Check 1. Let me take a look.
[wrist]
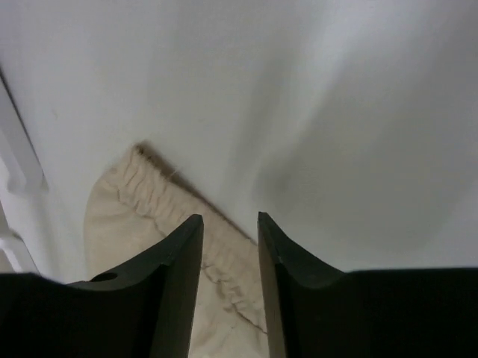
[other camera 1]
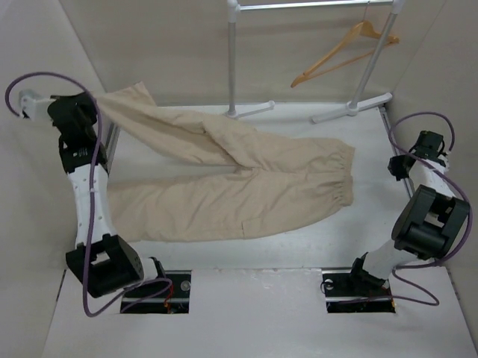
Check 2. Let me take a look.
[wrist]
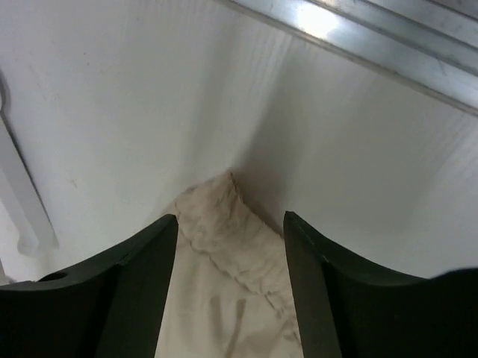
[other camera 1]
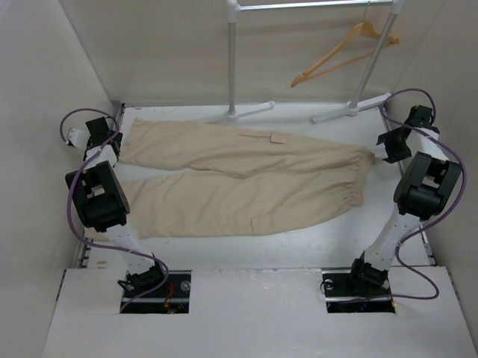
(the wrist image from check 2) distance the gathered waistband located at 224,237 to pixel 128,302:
12.6 centimeters
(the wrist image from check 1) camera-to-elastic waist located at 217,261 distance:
25.6 centimeters
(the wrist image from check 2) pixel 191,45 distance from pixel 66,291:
15.2 centimeters
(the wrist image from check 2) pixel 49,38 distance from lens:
20.5 centimeters
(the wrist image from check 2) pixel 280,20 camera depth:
14.8 centimeters
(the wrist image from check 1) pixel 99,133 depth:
24.9 centimeters
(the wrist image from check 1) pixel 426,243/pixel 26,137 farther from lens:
Pixel 26,137
